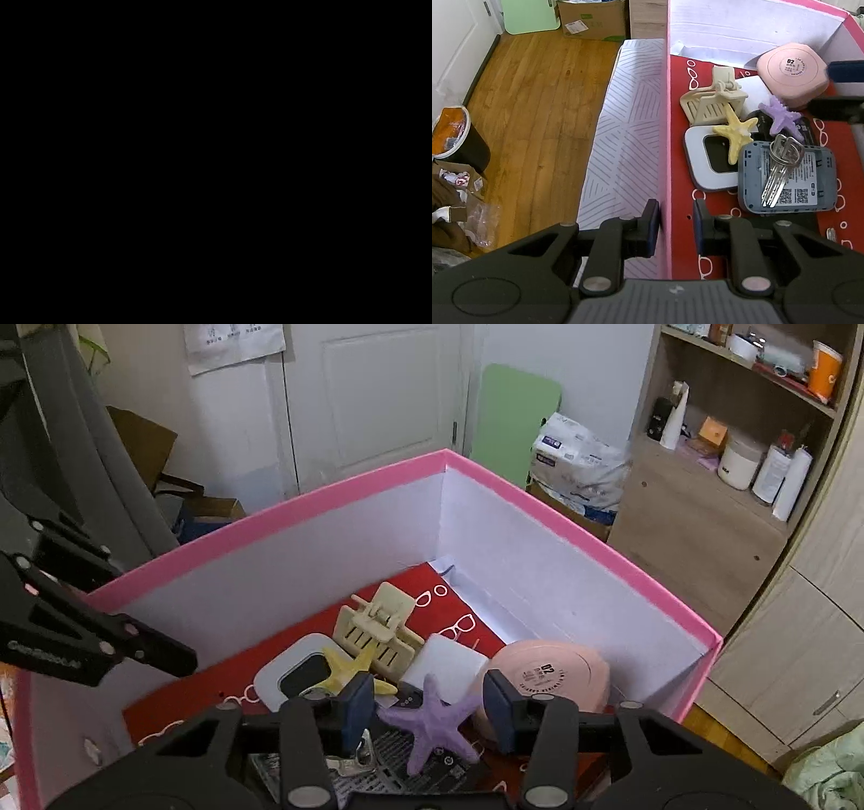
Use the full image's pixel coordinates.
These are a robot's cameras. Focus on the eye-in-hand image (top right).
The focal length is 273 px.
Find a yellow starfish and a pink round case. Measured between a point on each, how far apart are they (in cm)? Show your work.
Yellow starfish: pixel (736, 132), depth ≈ 22.0 cm
Pink round case: pixel (793, 71), depth ≈ 25.5 cm
Difference across the image ≈ 9.6 cm
Depth difference = 25.5 - 22.0 = 3.5 cm
Distance = √(difference across the image² + depth difference²) = √(9.6² + 3.5²) = 10.2 cm
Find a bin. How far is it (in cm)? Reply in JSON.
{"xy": [457, 139], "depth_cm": 71.9}
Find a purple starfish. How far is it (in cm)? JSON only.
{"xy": [782, 117], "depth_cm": 23.7}
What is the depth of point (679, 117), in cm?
24.1
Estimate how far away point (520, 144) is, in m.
0.984
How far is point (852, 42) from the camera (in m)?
0.231
